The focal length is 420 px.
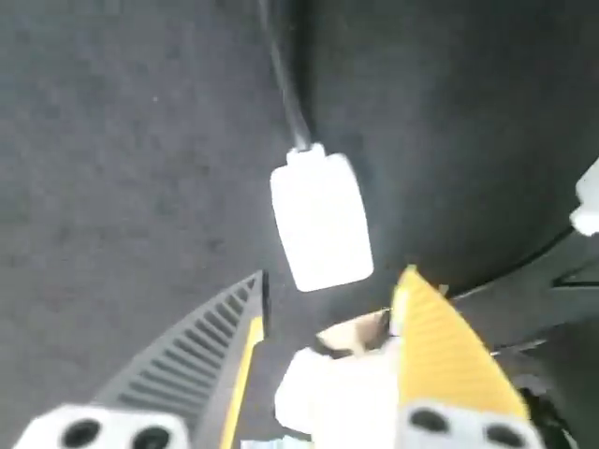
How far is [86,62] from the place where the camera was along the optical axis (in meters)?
0.130

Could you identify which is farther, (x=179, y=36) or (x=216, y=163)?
(x=216, y=163)

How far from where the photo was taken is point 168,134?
14.7cm

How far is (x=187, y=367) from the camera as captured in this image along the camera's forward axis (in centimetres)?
9.1

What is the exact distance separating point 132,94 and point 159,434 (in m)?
0.105

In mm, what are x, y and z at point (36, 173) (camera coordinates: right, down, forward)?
(-91, -16, 153)

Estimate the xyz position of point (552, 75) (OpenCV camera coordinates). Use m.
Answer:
(0.089, -0.049, 0.145)

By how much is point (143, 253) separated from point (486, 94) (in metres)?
0.146

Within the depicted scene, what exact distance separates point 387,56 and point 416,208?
6.6 cm

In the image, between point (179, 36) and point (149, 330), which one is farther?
point (149, 330)

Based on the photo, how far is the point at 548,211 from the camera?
0.184 m

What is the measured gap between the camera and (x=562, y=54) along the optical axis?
5.55 inches

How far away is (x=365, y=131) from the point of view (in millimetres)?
152

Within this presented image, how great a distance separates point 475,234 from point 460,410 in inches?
5.04

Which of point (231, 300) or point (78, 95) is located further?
point (78, 95)

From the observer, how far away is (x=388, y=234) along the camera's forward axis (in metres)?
0.185

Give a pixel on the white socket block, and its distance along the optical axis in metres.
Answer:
(320, 220), 0.145 metres

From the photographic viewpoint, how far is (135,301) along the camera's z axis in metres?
0.199
